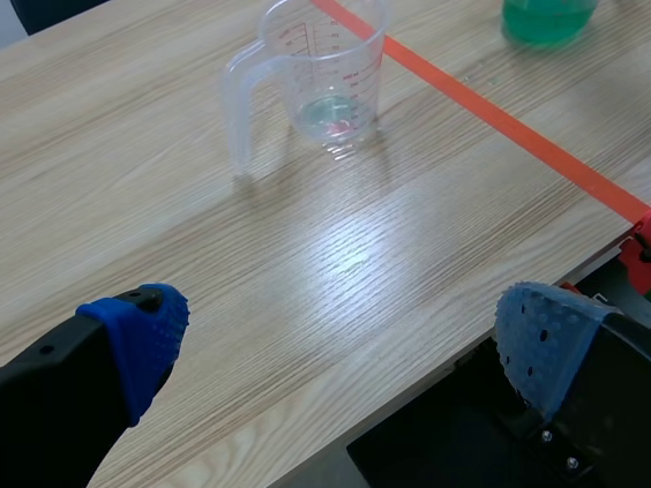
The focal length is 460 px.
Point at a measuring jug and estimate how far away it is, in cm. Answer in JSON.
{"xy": [323, 66], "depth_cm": 30.2}
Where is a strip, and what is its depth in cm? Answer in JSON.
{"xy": [534, 143], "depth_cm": 34.4}
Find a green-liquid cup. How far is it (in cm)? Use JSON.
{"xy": [534, 22], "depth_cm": 38.7}
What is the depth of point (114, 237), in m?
0.35
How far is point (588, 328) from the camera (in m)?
0.09
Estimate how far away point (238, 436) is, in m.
0.26
